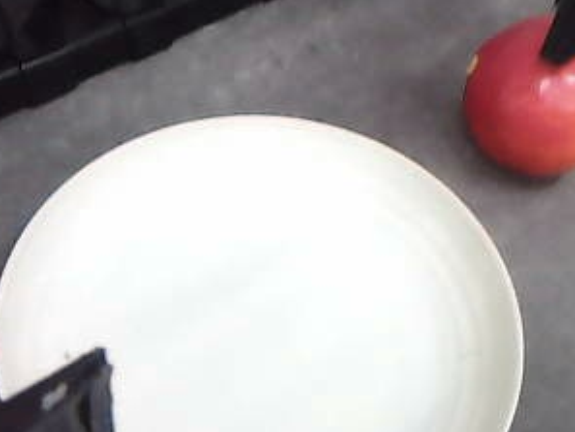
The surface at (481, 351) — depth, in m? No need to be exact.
0.37 m
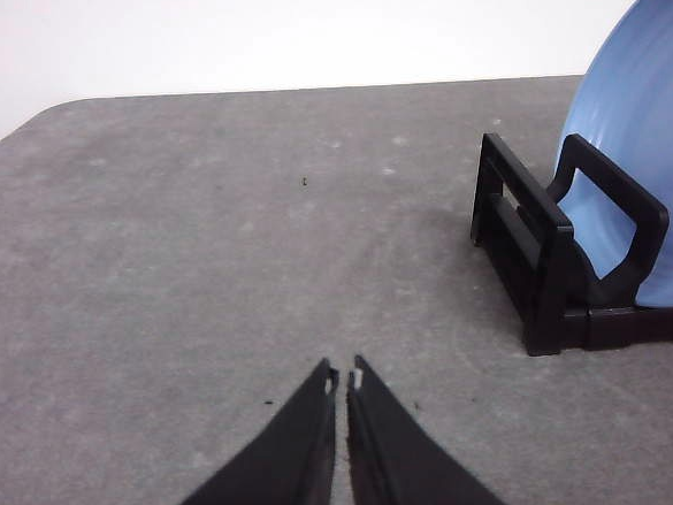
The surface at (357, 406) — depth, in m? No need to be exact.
0.10 m
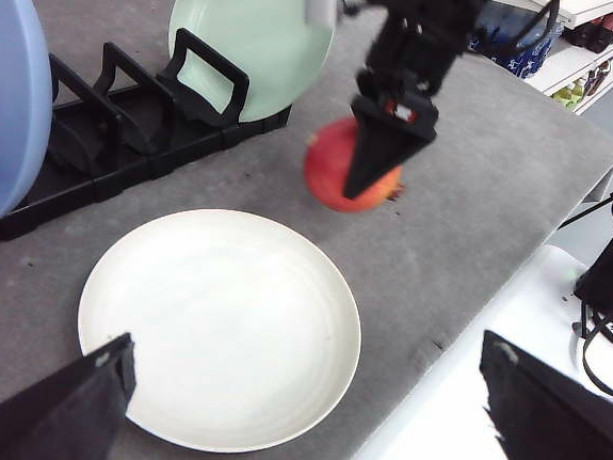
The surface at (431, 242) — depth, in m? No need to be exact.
0.51 m
